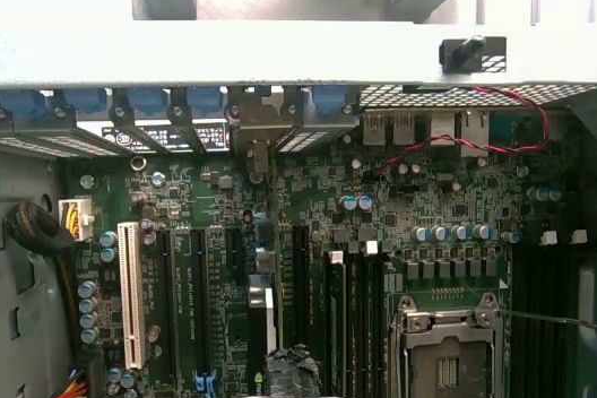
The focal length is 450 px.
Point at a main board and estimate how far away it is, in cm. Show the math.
Position in the image: (357, 264)
Edge pixels: (78, 276), (511, 283)
Apparent size = √((511 - 78)² + (283 - 276)²) = 433 px
True size ≈ 27.3 cm
Distance from the camera = focal length · true size / apparent size = 450 · 27.3 / 433 = 28.4 cm
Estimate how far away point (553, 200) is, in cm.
28.3
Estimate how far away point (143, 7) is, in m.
0.266
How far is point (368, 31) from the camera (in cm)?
12.0
